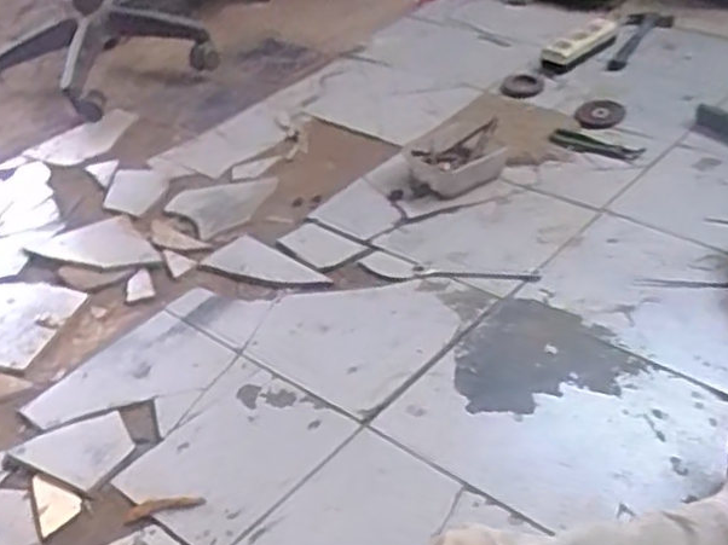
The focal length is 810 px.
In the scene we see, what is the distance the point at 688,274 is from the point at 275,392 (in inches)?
23.89

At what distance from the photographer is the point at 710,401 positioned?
953 mm

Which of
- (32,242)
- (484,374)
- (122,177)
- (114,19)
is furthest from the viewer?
(114,19)

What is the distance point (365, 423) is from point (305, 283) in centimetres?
33.0

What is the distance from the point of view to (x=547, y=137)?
1.514 meters

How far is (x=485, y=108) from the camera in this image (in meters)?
1.590

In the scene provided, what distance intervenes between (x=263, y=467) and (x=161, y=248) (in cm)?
52.5

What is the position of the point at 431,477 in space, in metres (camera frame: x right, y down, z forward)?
(0.078, 0.242, 0.915)

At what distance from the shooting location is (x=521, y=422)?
973 millimetres

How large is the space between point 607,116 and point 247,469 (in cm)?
96.7

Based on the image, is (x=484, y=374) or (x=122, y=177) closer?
(x=484, y=374)

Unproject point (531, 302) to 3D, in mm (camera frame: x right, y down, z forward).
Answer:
(241, 48, 1162)

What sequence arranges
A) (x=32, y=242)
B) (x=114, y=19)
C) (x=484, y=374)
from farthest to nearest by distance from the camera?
(x=114, y=19)
(x=32, y=242)
(x=484, y=374)

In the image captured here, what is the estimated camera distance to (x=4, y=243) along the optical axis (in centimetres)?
141.3

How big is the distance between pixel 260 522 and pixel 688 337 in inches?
23.54

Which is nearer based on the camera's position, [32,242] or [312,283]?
[312,283]

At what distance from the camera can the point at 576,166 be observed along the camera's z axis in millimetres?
1445

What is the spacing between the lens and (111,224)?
142.9 centimetres

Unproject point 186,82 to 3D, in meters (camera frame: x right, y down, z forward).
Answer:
(-0.386, -0.399, 1.868)

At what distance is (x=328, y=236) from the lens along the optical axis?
1347mm

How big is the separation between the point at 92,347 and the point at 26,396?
131 millimetres

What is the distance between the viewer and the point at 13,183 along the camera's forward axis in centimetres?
158.7

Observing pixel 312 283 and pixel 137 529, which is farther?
pixel 312 283
